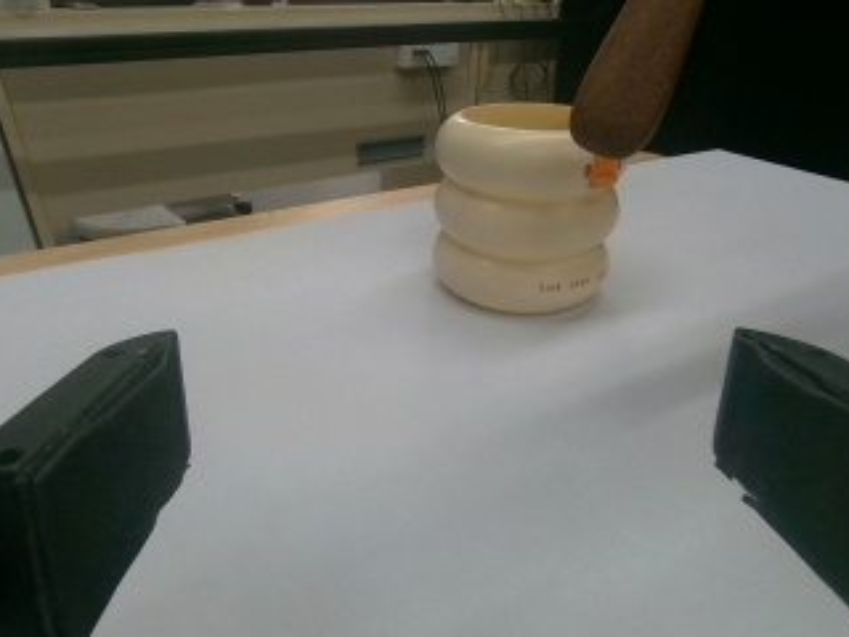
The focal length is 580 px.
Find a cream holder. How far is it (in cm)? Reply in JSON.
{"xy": [526, 211], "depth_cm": 28.6}
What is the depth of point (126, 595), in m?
0.169
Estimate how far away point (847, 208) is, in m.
0.466
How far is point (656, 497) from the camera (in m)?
0.202
